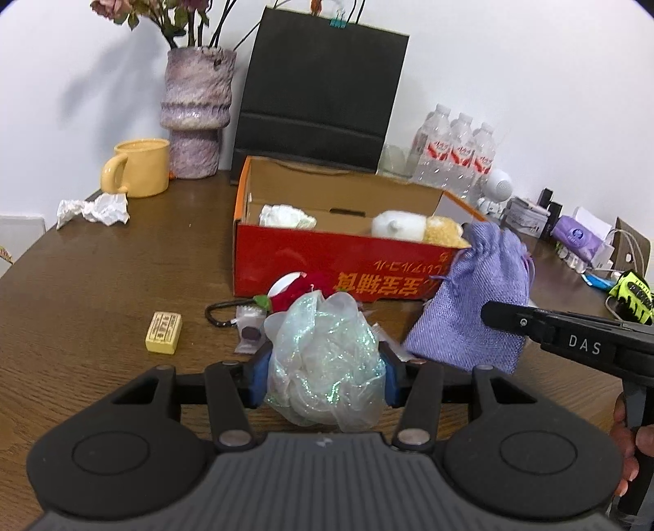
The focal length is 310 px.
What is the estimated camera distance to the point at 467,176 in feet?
2.037

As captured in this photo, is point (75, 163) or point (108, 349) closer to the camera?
point (108, 349)

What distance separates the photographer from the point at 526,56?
49.2cm

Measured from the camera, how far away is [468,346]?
0.217 metres

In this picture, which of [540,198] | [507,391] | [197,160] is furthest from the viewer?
[540,198]

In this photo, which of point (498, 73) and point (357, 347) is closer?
point (357, 347)

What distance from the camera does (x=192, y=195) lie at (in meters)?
0.437

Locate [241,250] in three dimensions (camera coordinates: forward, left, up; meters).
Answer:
(0.230, 0.065, 0.018)

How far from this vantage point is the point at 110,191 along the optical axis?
13.35 inches

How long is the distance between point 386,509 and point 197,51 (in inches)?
21.72

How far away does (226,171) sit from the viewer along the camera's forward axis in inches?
22.33

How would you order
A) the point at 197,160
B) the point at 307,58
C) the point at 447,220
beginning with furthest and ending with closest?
the point at 197,160
the point at 307,58
the point at 447,220

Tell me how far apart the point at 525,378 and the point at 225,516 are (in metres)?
0.295

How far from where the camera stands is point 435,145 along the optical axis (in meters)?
0.568

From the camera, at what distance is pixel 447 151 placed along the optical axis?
0.579 meters

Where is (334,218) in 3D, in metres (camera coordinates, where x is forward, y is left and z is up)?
(0.454, -0.014, 0.083)

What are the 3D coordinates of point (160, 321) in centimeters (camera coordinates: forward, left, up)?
(19.9, 12.1, -3.5)

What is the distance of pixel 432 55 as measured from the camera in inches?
19.81

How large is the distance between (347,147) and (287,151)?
0.104 meters

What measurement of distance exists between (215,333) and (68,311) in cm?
14.0

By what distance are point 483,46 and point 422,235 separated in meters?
0.550

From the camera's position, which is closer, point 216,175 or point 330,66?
point 330,66

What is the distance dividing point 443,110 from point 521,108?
0.870ft
